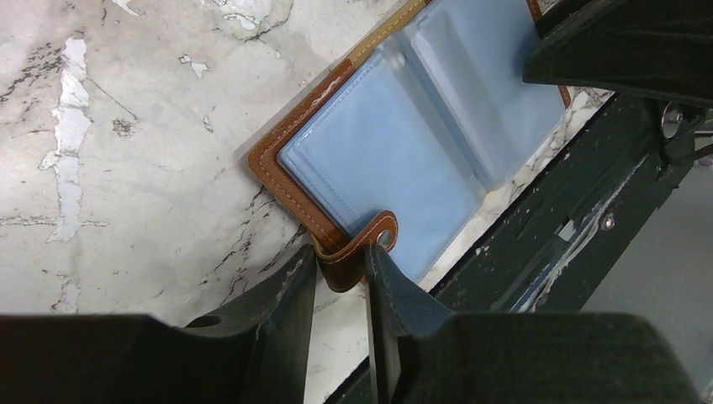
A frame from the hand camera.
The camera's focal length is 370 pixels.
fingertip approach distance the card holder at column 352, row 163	26 millimetres.
